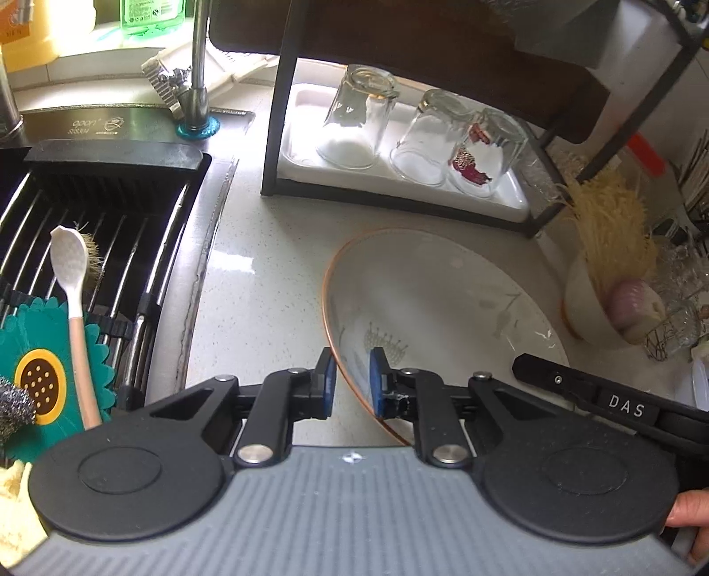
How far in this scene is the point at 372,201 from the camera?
28.8 cm

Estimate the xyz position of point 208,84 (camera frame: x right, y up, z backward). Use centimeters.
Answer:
(-14.7, 19.5, -27.0)

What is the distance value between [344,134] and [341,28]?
111 mm

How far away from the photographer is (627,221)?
0.727ft

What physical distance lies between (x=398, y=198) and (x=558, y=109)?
20.7cm

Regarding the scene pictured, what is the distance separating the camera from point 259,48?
0.708 feet

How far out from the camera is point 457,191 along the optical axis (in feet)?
1.028

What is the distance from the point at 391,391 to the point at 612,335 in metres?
0.253

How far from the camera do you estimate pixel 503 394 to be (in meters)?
0.087

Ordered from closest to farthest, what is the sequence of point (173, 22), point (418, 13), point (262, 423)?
point (262, 423) < point (418, 13) < point (173, 22)

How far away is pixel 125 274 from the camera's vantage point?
0.272 m

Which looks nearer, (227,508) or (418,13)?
(227,508)

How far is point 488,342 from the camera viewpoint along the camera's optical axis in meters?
0.226

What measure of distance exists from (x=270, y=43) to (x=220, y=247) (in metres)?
0.169

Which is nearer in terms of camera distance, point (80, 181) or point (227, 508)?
point (227, 508)

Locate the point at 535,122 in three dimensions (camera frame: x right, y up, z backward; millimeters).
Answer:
(195, 167, -290)

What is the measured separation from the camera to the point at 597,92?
247 mm

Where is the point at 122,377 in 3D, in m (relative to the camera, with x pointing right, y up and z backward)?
(-0.203, -0.087, -0.229)

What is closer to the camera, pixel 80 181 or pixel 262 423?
pixel 262 423

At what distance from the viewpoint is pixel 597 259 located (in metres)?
0.232

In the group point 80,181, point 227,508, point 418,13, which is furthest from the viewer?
point 80,181

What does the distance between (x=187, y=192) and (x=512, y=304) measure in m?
0.277

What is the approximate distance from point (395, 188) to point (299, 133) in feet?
0.347
